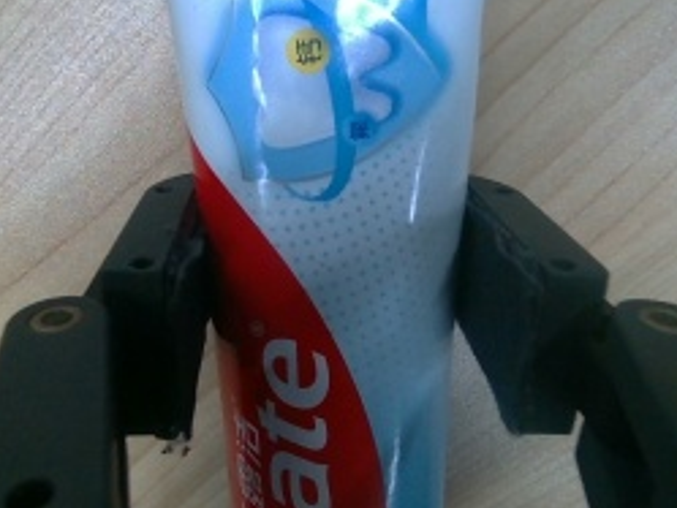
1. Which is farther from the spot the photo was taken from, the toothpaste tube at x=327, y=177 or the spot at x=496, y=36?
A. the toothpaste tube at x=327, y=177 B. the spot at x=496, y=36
B. the spot at x=496, y=36
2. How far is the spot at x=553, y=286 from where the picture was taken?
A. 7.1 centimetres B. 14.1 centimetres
A. 7.1 centimetres
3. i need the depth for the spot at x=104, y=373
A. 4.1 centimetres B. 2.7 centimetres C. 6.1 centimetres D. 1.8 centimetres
C. 6.1 centimetres
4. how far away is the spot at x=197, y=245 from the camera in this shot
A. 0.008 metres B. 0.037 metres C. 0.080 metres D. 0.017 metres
C. 0.080 metres
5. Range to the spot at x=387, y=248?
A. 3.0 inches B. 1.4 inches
A. 3.0 inches
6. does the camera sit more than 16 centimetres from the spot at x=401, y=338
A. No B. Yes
A. No
